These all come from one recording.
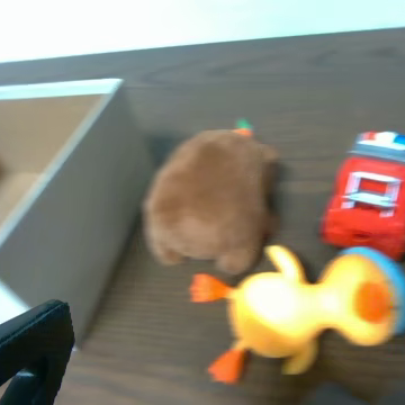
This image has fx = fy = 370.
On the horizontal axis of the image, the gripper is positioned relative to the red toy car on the left.
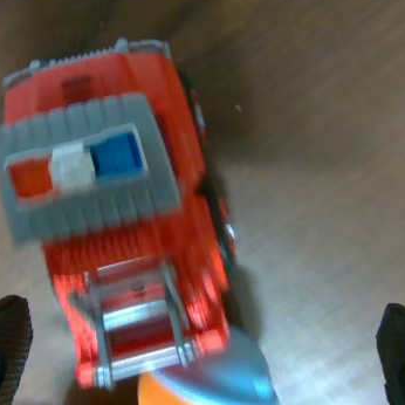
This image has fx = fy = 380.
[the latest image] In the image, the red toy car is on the left.
